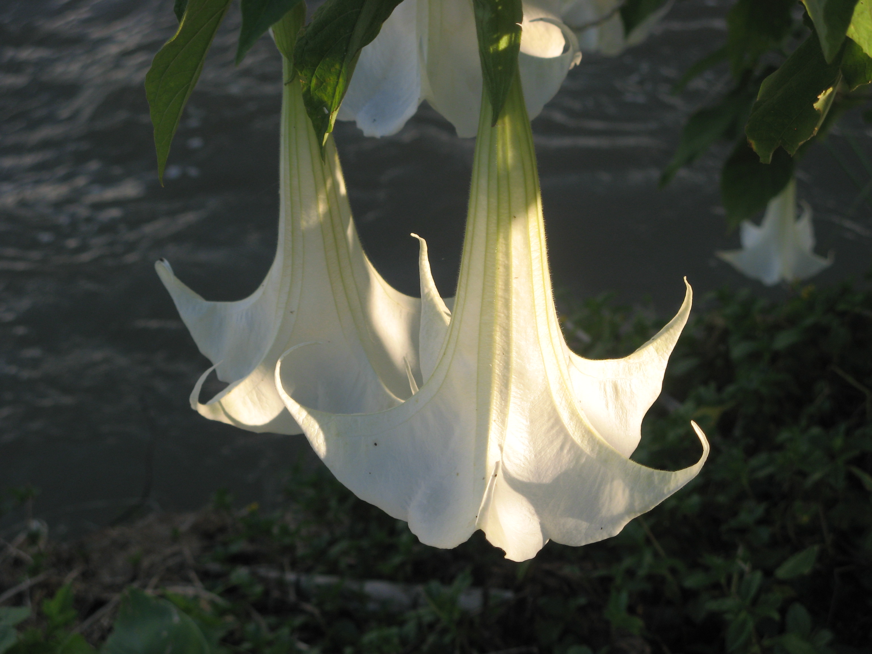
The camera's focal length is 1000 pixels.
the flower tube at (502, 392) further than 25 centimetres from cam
Yes.
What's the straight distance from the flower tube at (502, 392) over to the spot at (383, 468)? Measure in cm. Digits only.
6.2
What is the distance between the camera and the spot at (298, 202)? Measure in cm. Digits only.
50.5
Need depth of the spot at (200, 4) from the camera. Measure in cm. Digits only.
42.5
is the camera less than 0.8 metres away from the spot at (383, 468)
Yes.
